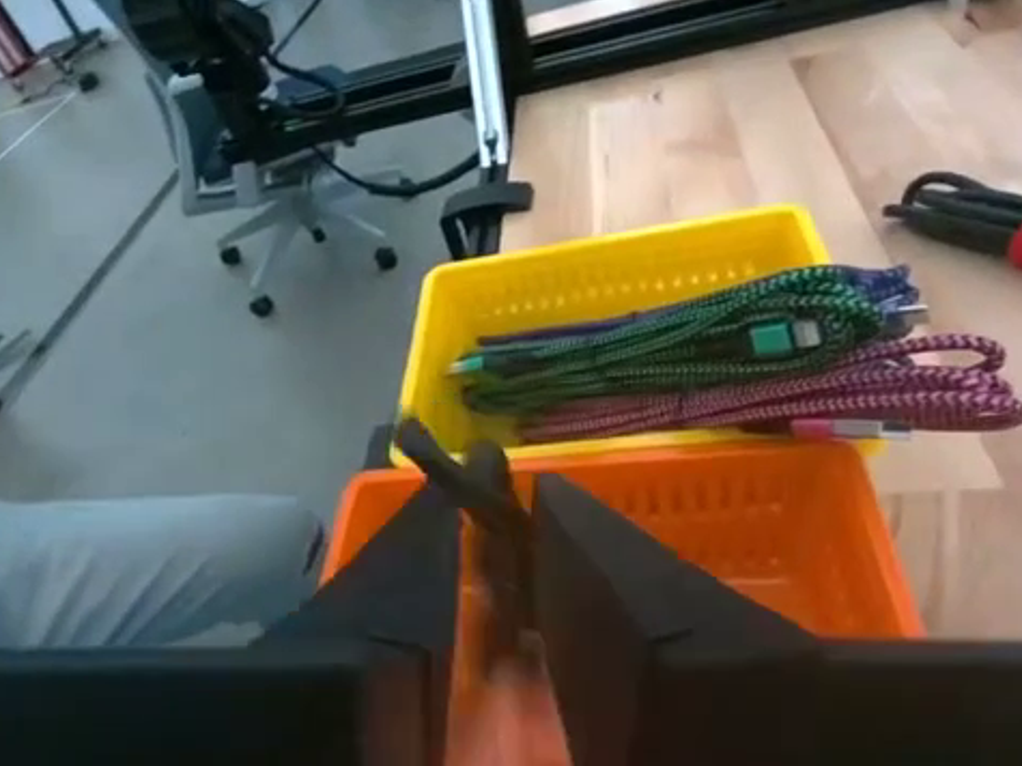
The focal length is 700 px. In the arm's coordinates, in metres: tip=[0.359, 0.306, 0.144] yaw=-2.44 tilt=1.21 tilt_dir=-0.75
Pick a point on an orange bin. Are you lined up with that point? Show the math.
Orange bin: at (782, 528)
Where the gripper would land if lowered vertically: below the picture
Offset right in the picture ≈ 0.062 m
Offset up in the picture ≈ 0.053 m
Picture right, in the arm's axes = (cos(yaw), sin(yaw)) = (cos(-2.44), sin(-2.44)) = (-0.764, -0.645)
Picture up, in the arm's axes = (-sin(yaw), cos(yaw)) = (0.645, -0.764)
Move = offset right * picture right + offset up * picture up = 0.062 * (-0.764, -0.645) + 0.053 * (0.645, -0.764) = (-0.013, -0.080) m
Goal = tip + move = (0.359, 0.306) + (-0.013, -0.080) = (0.346, 0.226) m
Length of the move = sqrt((-0.013)^2 + (-0.080)^2) = 0.081 m
Lined up (within 0.02 m)? 0.081 >= 0.02, so no
